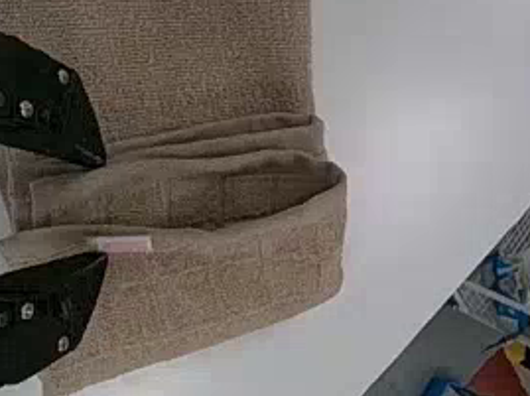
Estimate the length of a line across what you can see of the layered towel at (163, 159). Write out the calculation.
Real span ≈ 17.4 cm
Endpoints: (0, 186), (321, 134)
Apparent span = √((321 - 0)² + (186 - 134)²) = 325 px
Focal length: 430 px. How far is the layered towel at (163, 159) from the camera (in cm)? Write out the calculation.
Depth = focal length × real span / apparent span = 430 × 17.4 / 325 = 23.0 cm
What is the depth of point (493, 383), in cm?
196.3
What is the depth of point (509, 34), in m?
0.333
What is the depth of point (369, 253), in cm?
32.2
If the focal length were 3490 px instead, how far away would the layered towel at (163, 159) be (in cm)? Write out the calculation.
Depth = focal length × real span / apparent span = 3490 × 17.4 / 325 = 186.8 cm
